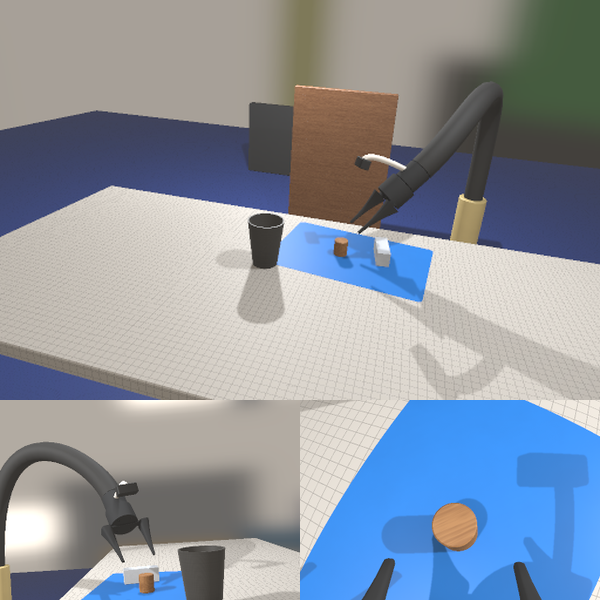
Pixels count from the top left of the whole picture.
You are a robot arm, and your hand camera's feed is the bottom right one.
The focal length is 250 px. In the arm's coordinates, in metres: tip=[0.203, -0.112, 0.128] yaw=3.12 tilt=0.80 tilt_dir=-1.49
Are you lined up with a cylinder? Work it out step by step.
Cylinder: pixel (455, 527)
Spot straight below the gripper: (462, 566)
Offset right in the picture ≈ -0.004 m
Offset up in the picture ≈ 0.029 m
Picture right, in the arm's axes = (cos(yaw), sin(yaw)) = (cos(3.12), sin(3.12)) = (-1.000, 0.022)
Picture up, in the arm's axes = (-sin(yaw), cos(yaw)) = (-0.022, -1.000)
Move = offset right · picture right + offset up · picture up = -0.004 · (-1.000, 0.022) + 0.029 · (-0.022, -1.000) = (0.003, -0.029) m
Target = tip + move = (0.203, -0.112) + (0.003, -0.029) = (0.206, -0.141) m
Length of the move = √(0.003² + (-0.029)²) = 0.029 m
Lined up (within 0.02 m)? 0.029 ≥ 0.02, so no
